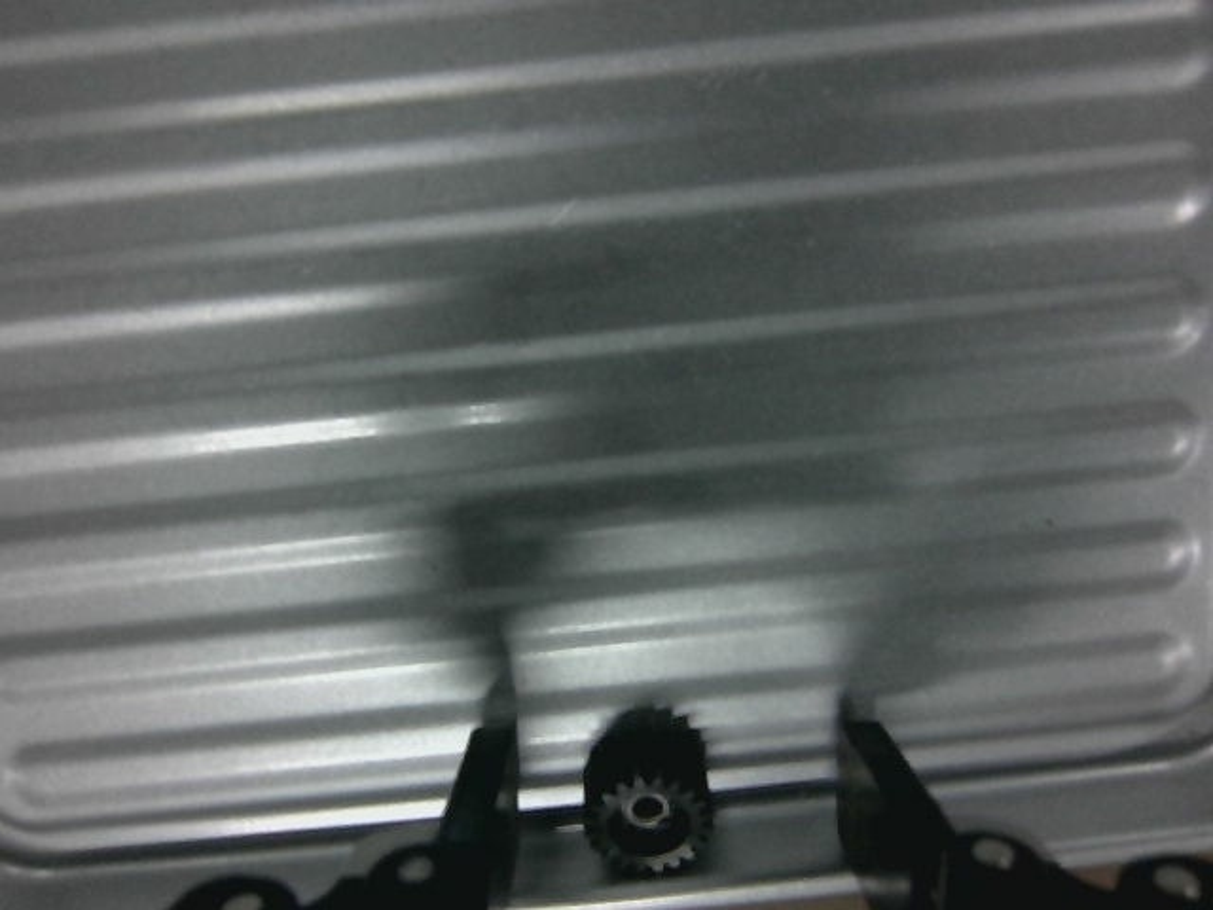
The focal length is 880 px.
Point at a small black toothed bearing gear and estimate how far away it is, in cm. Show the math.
Location: (647, 768)
Opposite edges: (648, 708), (648, 873)
Size in pixels = 873 - 708 = 165 px
Real size ~ 2.8 cm
Depth = focal length * real size / size in pixels = 880 * 2.8 / 165 = 14.9 cm
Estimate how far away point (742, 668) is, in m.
0.154
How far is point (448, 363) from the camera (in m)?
0.141
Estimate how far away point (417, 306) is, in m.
0.139
